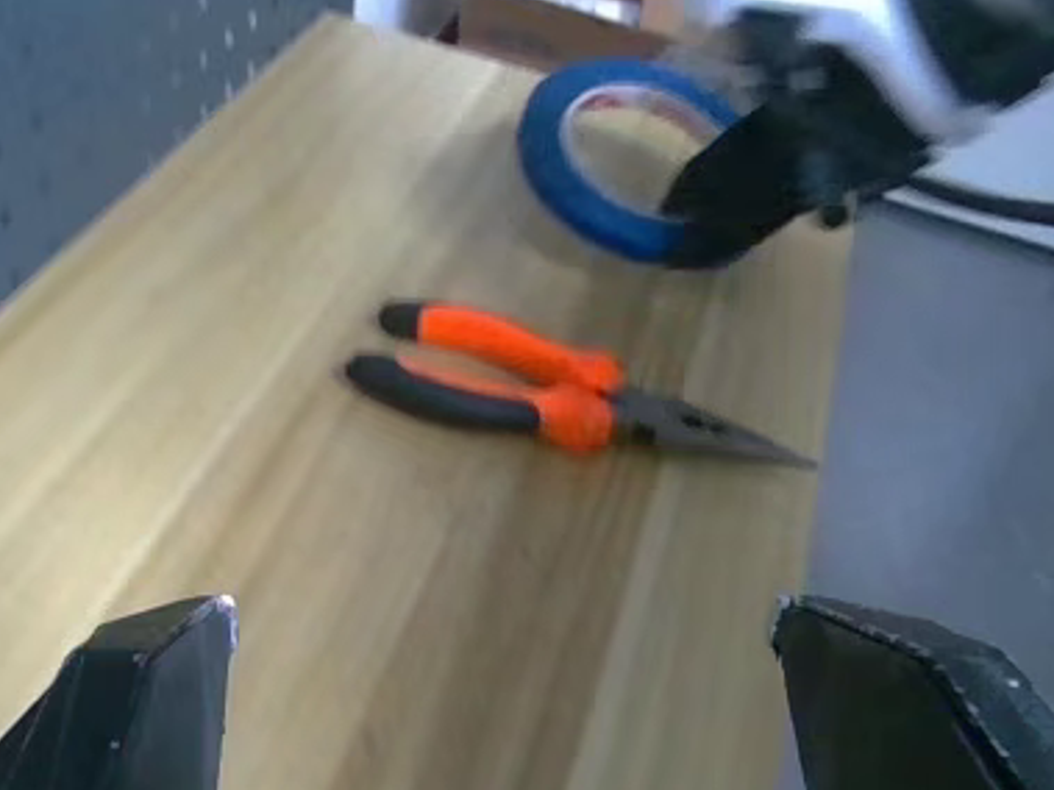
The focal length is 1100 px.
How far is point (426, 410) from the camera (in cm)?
37.7
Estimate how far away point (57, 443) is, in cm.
34.6
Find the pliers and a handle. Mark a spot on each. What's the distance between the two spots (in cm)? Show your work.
Pliers: at (579, 407), depth ≈ 37.9 cm
Handle: at (476, 332), depth ≈ 40.3 cm
Offset across the image ≈ 4.6 cm
Depth offset = 40.3 − 37.9 = 2.4 cm
Total distance = √(offset across the image² + depth offset²) = √(4.6² + 2.4²) = 5.2 cm
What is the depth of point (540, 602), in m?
0.332
